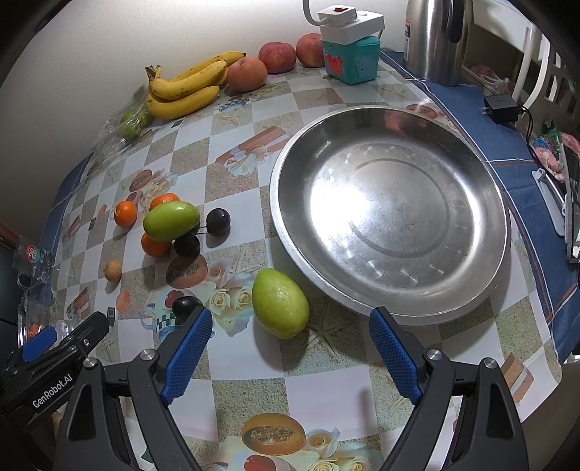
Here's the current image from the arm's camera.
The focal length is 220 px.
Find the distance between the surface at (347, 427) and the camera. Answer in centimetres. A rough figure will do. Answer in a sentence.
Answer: It's 13 cm away.
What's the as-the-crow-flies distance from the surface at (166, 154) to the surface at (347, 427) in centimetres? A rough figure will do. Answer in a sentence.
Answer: They're about 41 cm apart.
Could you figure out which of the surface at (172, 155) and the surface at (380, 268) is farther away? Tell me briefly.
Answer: The surface at (172, 155), I'd say.
